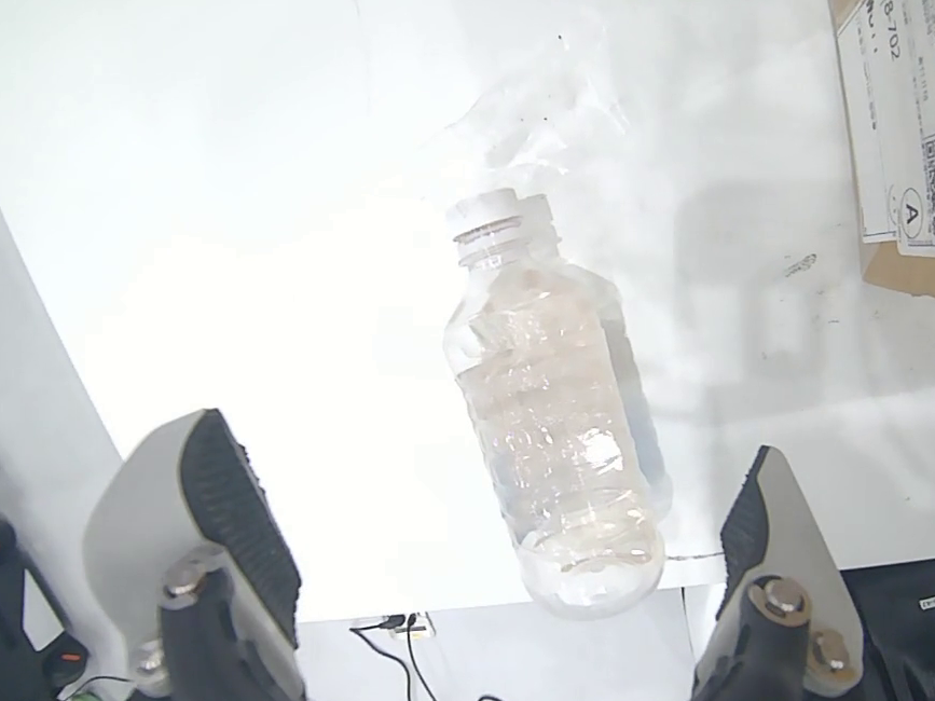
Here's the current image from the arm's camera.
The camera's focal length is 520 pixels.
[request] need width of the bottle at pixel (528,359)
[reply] The bottle at pixel (528,359): about 0.062 metres.
